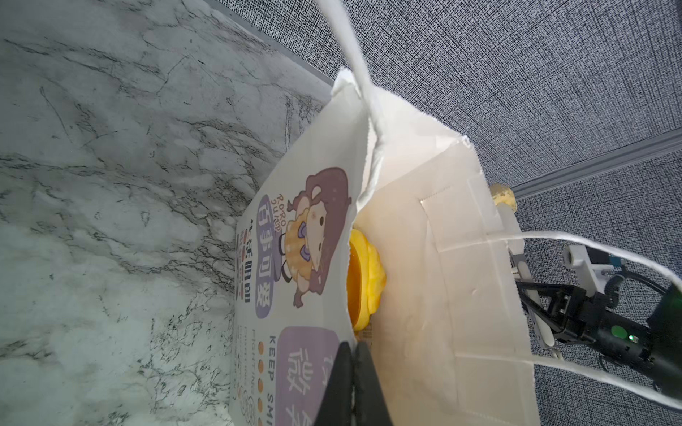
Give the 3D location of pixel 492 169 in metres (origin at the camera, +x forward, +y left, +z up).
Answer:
(0.745, -0.477, 0.128)

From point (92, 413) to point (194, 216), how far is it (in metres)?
0.185

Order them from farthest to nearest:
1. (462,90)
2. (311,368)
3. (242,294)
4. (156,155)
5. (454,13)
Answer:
(462,90) → (454,13) → (156,155) → (242,294) → (311,368)

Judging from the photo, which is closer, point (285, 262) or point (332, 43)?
point (285, 262)

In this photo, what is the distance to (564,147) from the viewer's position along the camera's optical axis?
64.8 cm

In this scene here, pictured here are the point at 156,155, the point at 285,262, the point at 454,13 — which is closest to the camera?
the point at 285,262

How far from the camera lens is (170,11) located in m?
0.348

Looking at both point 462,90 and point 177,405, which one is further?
point 462,90

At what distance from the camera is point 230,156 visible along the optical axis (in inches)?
13.49

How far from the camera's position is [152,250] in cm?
26.8

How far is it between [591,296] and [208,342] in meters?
0.518

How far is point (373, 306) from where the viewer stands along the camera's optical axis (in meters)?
0.201

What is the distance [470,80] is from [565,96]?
0.732 feet

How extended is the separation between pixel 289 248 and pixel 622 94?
780 mm

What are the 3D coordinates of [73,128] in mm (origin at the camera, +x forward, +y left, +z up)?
(258, 277, 82)

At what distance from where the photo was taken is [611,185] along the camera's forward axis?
0.649 meters

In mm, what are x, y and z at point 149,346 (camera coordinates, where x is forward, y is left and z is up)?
(246, 194, -127)

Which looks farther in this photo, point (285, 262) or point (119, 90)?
point (119, 90)

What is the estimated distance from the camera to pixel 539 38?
0.434 meters

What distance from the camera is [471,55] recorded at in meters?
0.470

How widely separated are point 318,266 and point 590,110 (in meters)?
0.772

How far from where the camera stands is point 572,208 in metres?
0.699

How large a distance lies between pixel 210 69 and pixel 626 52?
729mm
